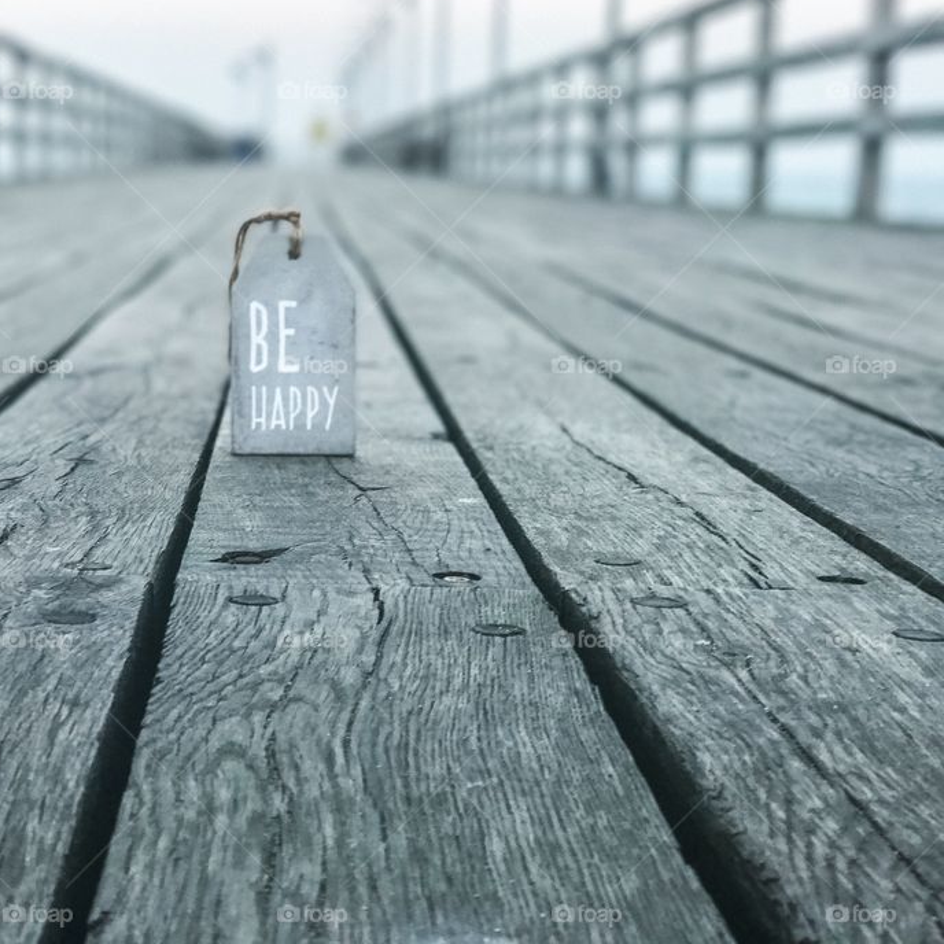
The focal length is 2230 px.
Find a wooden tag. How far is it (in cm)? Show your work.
Location: (291, 354)
Opposite edges: (283, 242), (291, 453)
Size in the image = sqrt((291 - 283)^2 + (453 - 242)^2) = 211 px
Physical size: about 9.3 cm
Distance = focal length * physical size / size in the image = 2230 * 9.3 / 211 = 98.3 cm
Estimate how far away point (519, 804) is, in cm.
65.1
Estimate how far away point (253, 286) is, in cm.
97.3
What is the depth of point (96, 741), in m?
0.67
